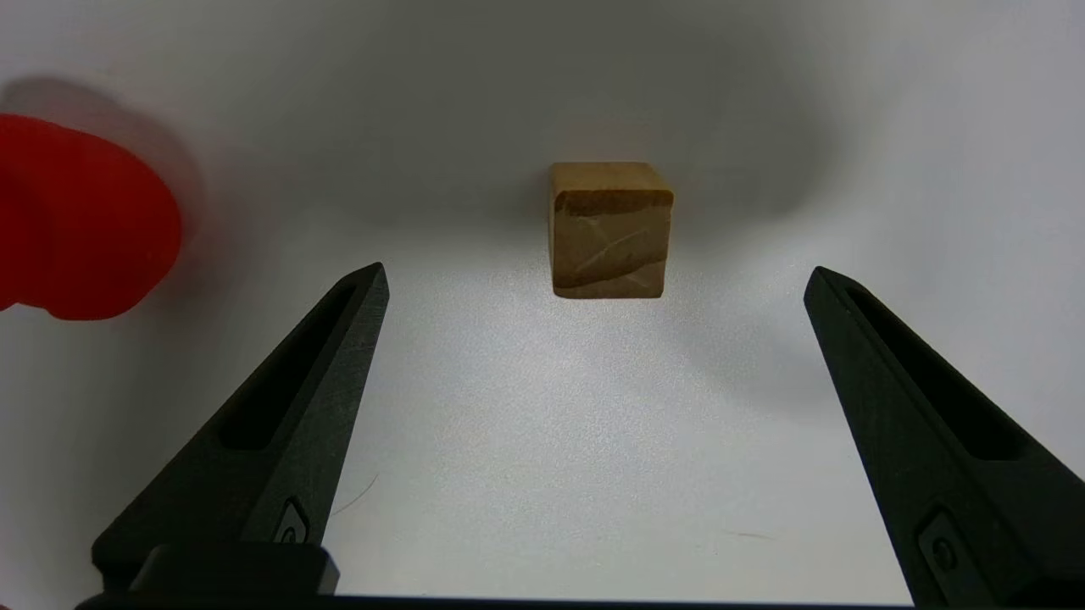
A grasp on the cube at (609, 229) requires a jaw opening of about three centimetres.
